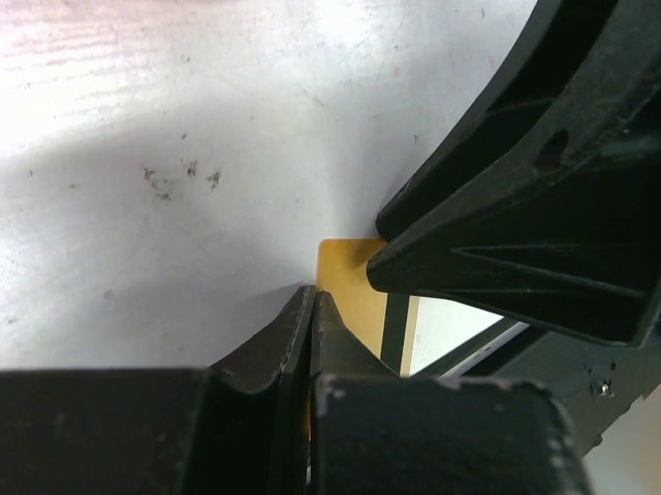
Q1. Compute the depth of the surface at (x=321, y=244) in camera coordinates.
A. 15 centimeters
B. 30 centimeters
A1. A. 15 centimeters

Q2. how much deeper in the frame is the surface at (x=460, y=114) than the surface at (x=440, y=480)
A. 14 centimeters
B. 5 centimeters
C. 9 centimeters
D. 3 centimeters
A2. A. 14 centimeters

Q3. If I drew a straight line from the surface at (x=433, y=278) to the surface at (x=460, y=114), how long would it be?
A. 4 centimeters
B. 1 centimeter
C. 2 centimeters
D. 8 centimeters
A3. D. 8 centimeters

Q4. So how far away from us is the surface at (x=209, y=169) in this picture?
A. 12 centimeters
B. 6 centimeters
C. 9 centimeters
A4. A. 12 centimeters

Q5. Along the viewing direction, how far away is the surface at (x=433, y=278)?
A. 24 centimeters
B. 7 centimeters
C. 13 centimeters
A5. C. 13 centimeters

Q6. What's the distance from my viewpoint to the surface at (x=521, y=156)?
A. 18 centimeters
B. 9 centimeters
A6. B. 9 centimeters

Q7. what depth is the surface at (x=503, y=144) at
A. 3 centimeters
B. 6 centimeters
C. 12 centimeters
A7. C. 12 centimeters

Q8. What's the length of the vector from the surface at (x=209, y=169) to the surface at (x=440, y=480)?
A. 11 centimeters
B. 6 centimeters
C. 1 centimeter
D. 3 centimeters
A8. A. 11 centimeters

